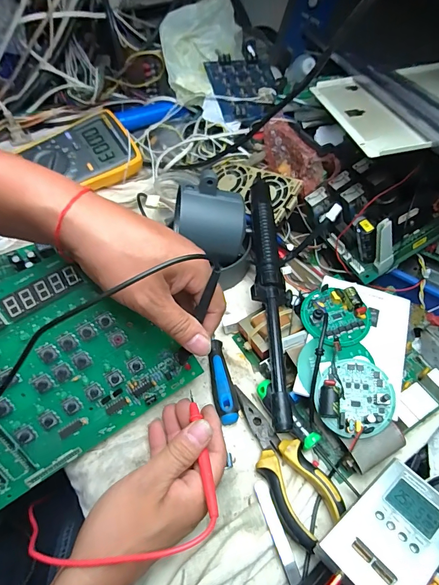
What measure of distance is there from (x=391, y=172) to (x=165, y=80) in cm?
42.5

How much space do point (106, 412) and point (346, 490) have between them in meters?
0.233

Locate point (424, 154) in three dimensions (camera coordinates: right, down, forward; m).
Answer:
(0.213, -0.138, 0.372)

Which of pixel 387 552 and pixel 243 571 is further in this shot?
pixel 243 571

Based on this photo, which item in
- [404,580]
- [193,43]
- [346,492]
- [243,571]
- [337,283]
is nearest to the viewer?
[404,580]

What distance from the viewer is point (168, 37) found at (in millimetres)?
594

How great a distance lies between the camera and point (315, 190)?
0.441 meters

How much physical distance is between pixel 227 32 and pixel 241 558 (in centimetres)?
70.9

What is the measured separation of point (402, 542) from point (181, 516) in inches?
6.44

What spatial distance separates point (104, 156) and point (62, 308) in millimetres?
290

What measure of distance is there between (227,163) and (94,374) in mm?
342

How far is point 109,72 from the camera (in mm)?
626

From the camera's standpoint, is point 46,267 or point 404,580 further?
point 46,267

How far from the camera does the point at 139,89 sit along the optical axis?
65.5 cm

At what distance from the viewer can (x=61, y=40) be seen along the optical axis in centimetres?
61.8

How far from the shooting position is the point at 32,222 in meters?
0.247

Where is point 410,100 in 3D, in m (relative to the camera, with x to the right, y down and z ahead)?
(0.185, -0.181, 0.356)

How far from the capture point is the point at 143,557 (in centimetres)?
20.7

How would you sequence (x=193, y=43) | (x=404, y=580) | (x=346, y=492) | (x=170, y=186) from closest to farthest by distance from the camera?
1. (x=404, y=580)
2. (x=346, y=492)
3. (x=170, y=186)
4. (x=193, y=43)

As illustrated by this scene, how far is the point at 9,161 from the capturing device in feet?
0.810

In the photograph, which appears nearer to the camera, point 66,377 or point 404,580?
point 404,580

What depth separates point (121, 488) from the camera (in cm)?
23.7

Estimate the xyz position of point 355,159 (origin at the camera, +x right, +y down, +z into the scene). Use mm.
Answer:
(165, -155, 439)
